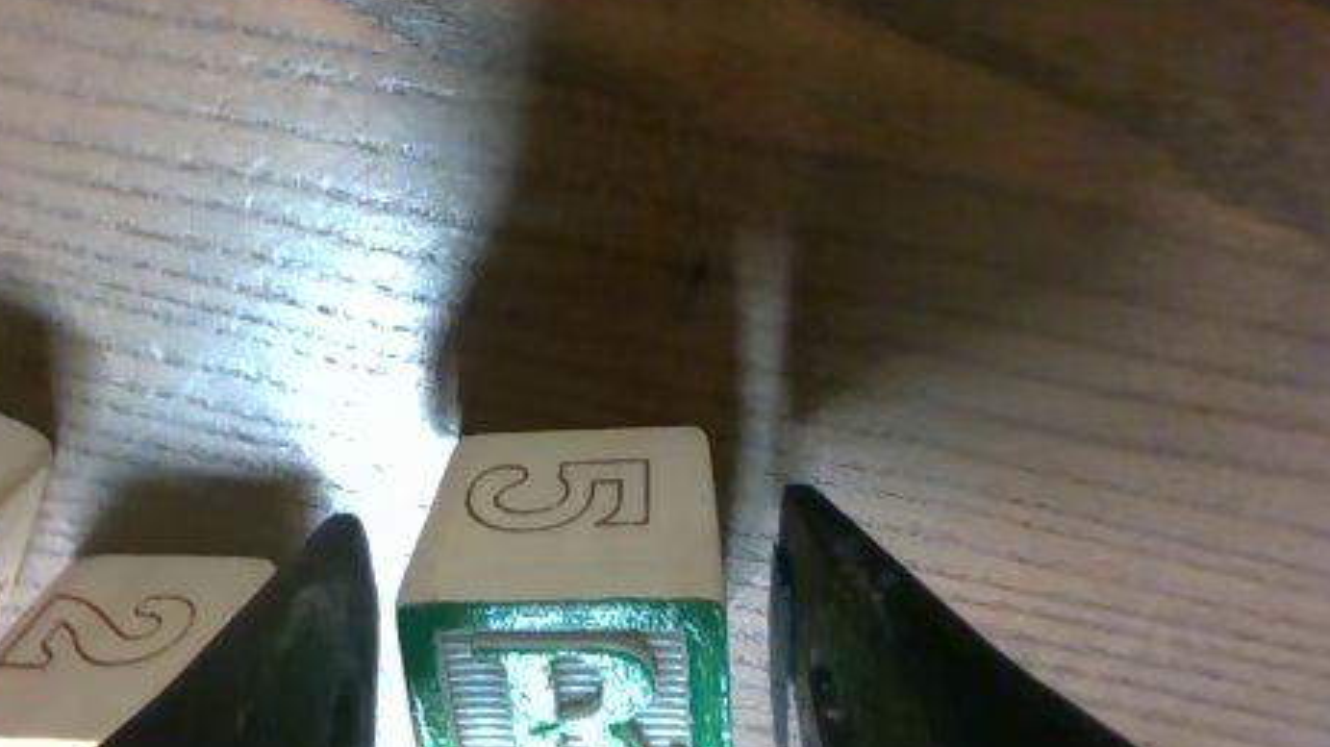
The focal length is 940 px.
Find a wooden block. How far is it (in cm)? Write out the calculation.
Location: (561, 604)
Edges: (398, 607), (718, 594)
Size in pixels = √((718 - 398)² + (607 - 594)²) = 320 px
Real size ≈ 2.9 cm
Distance = focal length · real size / size in pixels = 940 · 2.9 / 320 = 8.5 cm
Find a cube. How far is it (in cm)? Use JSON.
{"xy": [131, 615], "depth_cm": 11.0}
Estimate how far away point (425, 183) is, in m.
0.103
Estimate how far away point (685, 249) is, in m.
0.103
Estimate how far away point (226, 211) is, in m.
0.107
